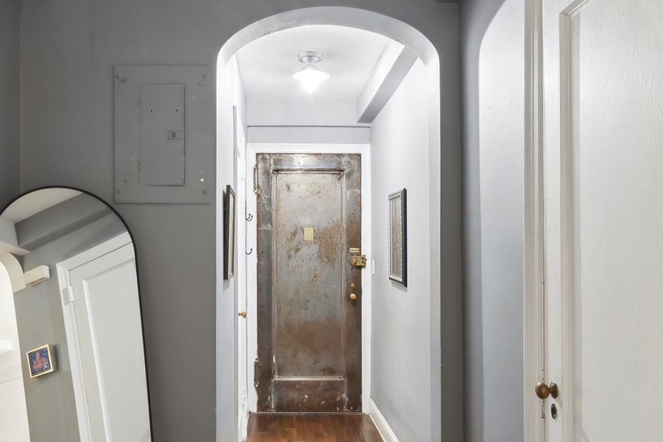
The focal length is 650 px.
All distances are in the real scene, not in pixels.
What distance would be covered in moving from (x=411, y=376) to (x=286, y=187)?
2089 millimetres

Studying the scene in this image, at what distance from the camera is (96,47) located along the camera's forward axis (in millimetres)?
2565

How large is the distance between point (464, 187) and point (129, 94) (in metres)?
1.38

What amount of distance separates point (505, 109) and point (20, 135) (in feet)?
5.98

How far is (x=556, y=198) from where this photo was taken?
5.77 feet

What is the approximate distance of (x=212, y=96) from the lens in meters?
2.62

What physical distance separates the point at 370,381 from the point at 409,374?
1397mm

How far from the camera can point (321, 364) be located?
207 inches

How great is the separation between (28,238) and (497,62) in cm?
171

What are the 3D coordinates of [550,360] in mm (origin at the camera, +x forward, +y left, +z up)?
(1807, -592, -385)

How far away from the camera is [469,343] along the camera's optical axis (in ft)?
8.33

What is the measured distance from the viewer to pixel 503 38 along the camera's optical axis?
7.05 ft

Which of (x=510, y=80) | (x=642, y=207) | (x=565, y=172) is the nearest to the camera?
(x=642, y=207)

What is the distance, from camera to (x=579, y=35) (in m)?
1.68

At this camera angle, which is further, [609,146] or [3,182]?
[3,182]

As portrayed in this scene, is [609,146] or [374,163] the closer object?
[609,146]

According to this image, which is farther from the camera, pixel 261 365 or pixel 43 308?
pixel 261 365

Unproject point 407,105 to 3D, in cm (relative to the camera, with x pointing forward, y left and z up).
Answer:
(392, -44, 67)

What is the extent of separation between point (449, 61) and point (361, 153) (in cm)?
274

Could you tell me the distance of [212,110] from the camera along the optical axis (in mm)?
2615

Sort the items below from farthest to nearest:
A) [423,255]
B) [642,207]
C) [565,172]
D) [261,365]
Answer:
[261,365]
[423,255]
[565,172]
[642,207]

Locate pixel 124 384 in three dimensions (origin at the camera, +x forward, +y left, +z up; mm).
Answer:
(2324, 771, -609)

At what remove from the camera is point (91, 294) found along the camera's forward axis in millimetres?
2297
